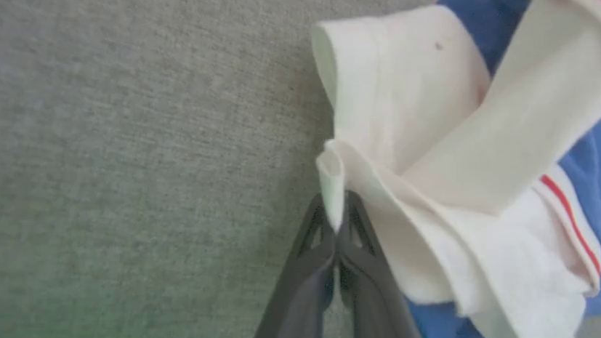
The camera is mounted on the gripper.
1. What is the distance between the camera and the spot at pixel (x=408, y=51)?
around 9.9 cm
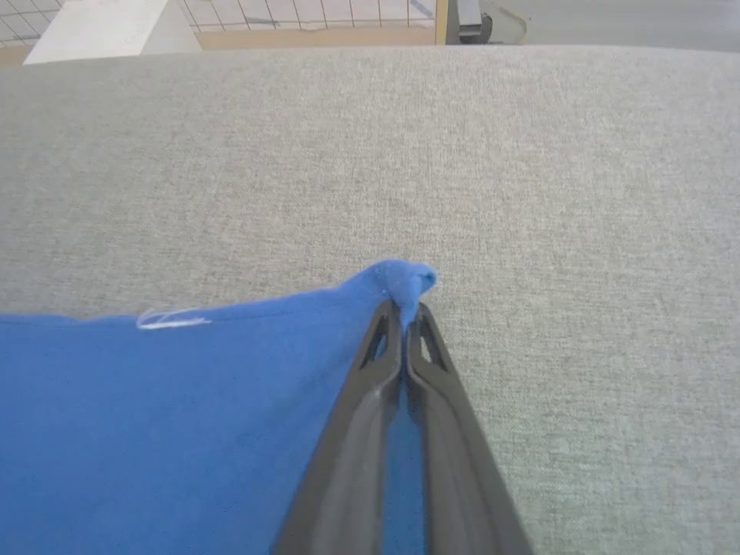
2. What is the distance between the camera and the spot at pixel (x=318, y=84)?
around 21.4 cm
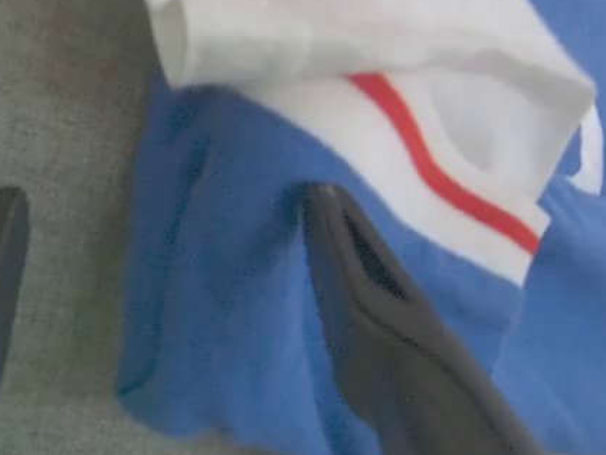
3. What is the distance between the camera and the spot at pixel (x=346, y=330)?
around 9.0 cm
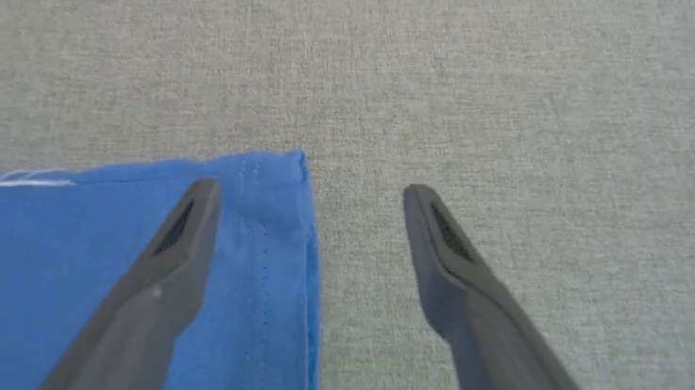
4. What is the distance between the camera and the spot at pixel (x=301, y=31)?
around 17.1 cm
